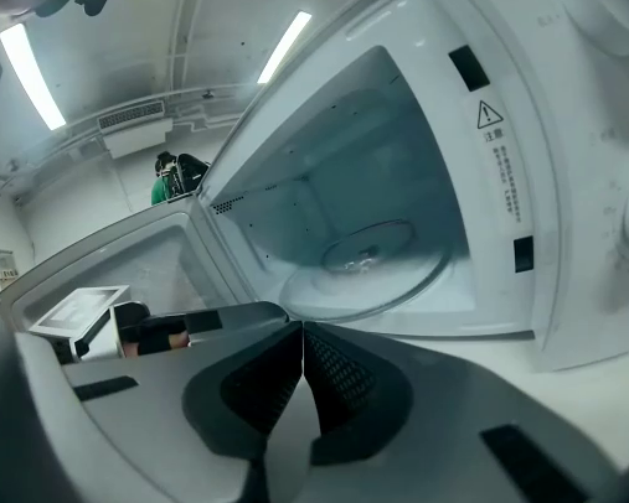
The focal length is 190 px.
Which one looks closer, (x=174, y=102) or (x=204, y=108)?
(x=174, y=102)

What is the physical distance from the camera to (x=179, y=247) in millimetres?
227

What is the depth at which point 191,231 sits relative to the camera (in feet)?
0.77

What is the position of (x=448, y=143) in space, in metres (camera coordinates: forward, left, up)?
(0.073, -0.068, 0.052)

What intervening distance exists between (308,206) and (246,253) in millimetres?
194

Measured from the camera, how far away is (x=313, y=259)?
370 millimetres

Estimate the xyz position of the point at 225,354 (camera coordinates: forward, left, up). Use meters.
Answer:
(0.066, 0.035, -0.042)

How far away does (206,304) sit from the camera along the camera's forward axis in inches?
9.62

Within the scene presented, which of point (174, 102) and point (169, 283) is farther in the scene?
point (174, 102)

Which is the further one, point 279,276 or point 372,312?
point 279,276

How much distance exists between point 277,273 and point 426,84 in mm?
317

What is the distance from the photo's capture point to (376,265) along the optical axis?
240mm

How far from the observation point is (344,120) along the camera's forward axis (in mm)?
228

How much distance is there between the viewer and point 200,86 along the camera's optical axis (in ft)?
6.38

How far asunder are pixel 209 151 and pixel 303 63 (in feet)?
10.96

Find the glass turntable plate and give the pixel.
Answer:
(369, 264)

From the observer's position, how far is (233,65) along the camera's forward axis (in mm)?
1891

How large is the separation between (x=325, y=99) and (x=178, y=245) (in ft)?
0.83
